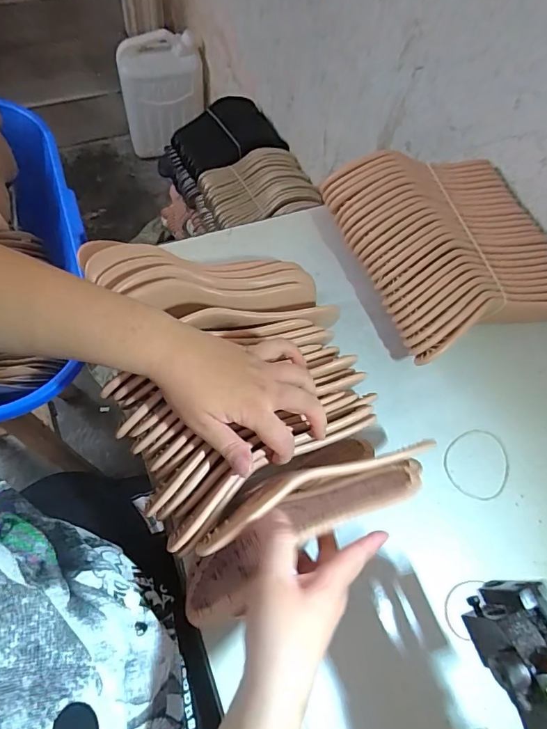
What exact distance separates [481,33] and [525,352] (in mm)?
375

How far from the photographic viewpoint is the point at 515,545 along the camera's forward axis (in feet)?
1.444

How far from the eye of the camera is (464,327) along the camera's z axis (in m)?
0.467

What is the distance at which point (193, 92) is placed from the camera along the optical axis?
1497 millimetres

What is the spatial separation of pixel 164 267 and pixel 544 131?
1.450 ft

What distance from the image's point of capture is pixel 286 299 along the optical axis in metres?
0.497

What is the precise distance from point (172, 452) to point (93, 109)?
1.703 metres

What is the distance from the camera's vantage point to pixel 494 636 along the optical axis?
0.264m

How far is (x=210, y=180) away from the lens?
1051 mm

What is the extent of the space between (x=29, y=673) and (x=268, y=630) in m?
0.139

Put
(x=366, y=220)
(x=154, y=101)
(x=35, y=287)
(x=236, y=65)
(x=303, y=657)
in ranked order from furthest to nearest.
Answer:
(x=154, y=101)
(x=236, y=65)
(x=366, y=220)
(x=35, y=287)
(x=303, y=657)

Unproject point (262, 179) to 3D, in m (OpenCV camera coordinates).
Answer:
(-0.031, -0.409, 1.051)

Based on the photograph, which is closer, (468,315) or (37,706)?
(37,706)

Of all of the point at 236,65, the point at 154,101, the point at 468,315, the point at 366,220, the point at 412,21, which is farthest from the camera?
the point at 154,101

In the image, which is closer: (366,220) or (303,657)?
(303,657)

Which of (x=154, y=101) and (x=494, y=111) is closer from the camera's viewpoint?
(x=494, y=111)

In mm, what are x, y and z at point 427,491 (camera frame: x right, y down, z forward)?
(157, 135, 460)

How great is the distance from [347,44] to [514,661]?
3.030 ft

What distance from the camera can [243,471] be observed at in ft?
1.119

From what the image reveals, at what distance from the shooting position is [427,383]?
1.680ft

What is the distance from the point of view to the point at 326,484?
0.408 metres

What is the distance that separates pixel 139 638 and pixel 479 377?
43.8 cm

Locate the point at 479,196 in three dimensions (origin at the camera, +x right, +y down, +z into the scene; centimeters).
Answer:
(24.0, -19.3, 56.9)
